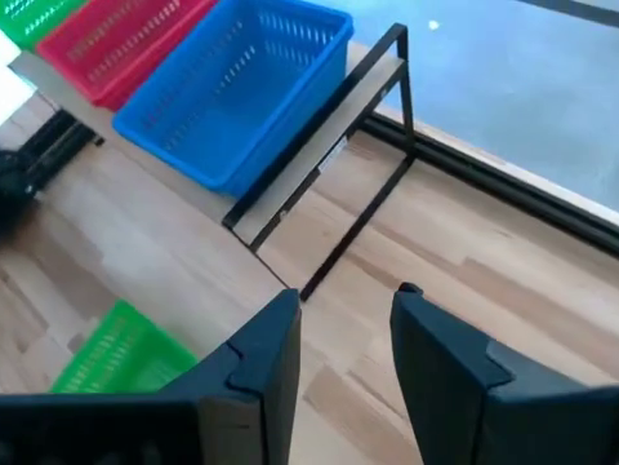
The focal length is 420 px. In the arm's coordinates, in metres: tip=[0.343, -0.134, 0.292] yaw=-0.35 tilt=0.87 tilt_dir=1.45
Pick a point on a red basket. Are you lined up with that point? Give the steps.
Red basket: at (110, 45)
Going straight down, the gripper lands at: (413, 407)
Gap right in the picture ≈ -0.233 m
Gap up in the picture ≈ 0.299 m
Picture right, in the arm's axes = (cos(yaw), sin(yaw)) = (cos(-0.35), sin(-0.35)) = (0.939, -0.343)
Picture up, in the arm's axes = (-sin(yaw), cos(yaw)) = (0.343, 0.939)
Move = gap right · picture right + gap up · picture up = -0.233 · (0.939, -0.343) + 0.299 · (0.343, 0.939) = (-0.116, 0.361) m
New position = tip + move = (0.343, -0.134) + (-0.116, 0.361) = (0.227, 0.227) m
Length of the move = √((-0.116)² + 0.361²) = 0.379 m
Lined up (within 0.02 m)? 0.379 ≥ 0.02, so no
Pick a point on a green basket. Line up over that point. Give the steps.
Green basket: at (129, 359)
Going straight down, the gripper lands at: (413, 407)
Gap right in the picture ≈ -0.283 m
Gap up in the picture ≈ 0.050 m
Picture right, in the arm's axes = (cos(yaw), sin(yaw)) = (cos(-0.35), sin(-0.35)) = (0.939, -0.343)
Picture up, in the arm's axes = (-sin(yaw), cos(yaw)) = (0.343, 0.939)
Move = gap right · picture right + gap up · picture up = -0.283 · (0.939, -0.343) + 0.050 · (0.343, 0.939) = (-0.249, 0.144) m
New position = tip + move = (0.343, -0.134) + (-0.249, 0.144) = (0.094, 0.010) m
Length of the move = √((-0.249)² + 0.144²) = 0.288 m
Lined up before moving (within 0.02 m)? 0.288 ≥ 0.02, so no
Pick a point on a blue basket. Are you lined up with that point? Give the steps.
Blue basket: at (239, 88)
Going straight down, the gripper lands at: (413, 407)
Gap right in the picture ≈ -0.110 m
Gap up in the picture ≈ 0.241 m
Picture right, in the arm's axes = (cos(yaw), sin(yaw)) = (cos(-0.35), sin(-0.35)) = (0.939, -0.343)
Picture up, in the arm's axes = (-sin(yaw), cos(yaw)) = (0.343, 0.939)
Move = gap right · picture right + gap up · picture up = -0.110 · (0.939, -0.343) + 0.241 · (0.343, 0.939) = (-0.021, 0.264) m
New position = tip + move = (0.343, -0.134) + (-0.021, 0.264) = (0.322, 0.130) m
Length of the move = √((-0.021)² + 0.264²) = 0.265 m
Lined up (within 0.02 m)? 0.265 ≥ 0.02, so no
